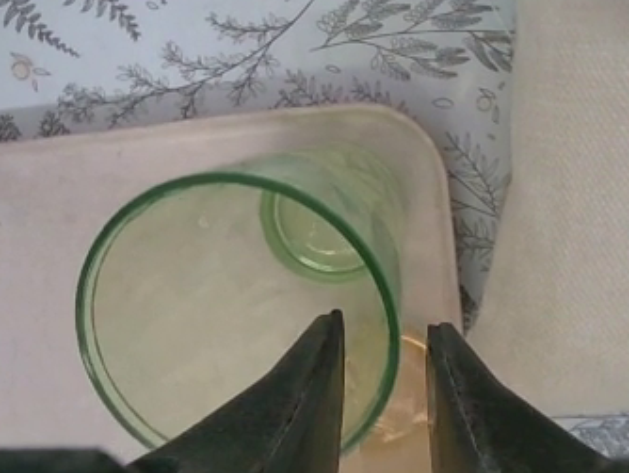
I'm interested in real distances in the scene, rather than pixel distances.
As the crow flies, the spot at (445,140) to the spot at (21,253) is 20 centimetres.
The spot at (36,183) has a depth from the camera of 35 centimetres.
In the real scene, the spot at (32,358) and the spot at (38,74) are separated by 14 centimetres, point to point.
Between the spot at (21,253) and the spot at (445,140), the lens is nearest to the spot at (445,140).
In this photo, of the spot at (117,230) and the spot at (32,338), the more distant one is the spot at (32,338).
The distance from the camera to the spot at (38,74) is 33 centimetres.
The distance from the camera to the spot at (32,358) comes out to 37 centimetres.
